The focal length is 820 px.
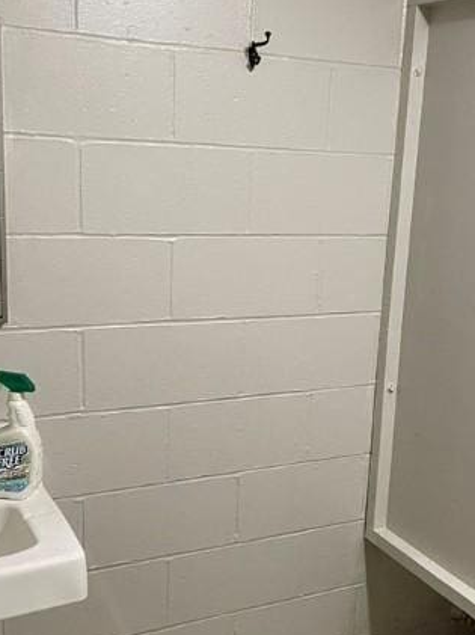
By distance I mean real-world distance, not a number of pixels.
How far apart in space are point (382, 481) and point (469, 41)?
1.09 metres

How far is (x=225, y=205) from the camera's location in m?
1.85

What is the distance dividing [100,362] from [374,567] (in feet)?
3.29

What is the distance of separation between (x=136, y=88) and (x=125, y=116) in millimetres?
62

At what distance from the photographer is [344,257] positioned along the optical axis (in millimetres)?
1997

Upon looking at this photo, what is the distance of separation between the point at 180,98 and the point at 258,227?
33 centimetres

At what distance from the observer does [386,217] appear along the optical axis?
2.02 meters

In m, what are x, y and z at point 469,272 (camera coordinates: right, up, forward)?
(0.52, 0.10, 1.83)

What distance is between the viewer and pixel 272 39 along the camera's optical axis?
1828 millimetres

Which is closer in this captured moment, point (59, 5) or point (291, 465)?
point (59, 5)

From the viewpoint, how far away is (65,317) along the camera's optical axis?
1751 mm

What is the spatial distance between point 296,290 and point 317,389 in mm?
266

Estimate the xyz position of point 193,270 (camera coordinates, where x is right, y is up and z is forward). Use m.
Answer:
(-0.10, 0.10, 1.85)

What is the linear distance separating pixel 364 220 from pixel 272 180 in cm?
27

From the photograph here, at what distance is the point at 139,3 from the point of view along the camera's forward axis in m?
1.70

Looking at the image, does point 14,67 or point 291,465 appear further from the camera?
point 291,465

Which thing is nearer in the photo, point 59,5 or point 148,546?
point 59,5

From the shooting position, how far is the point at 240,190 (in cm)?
186

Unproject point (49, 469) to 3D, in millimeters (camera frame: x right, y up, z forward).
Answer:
(-410, -334, 1806)

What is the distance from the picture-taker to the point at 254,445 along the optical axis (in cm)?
200

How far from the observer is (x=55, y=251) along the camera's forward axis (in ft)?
5.63
